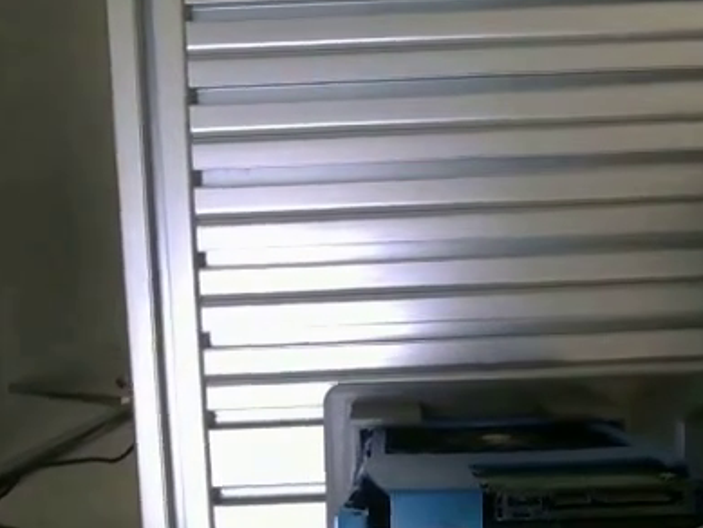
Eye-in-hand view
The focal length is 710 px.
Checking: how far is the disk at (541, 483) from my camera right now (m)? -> 0.207m
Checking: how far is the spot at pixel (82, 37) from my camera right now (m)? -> 1.200m
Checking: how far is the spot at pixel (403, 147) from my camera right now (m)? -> 0.355m
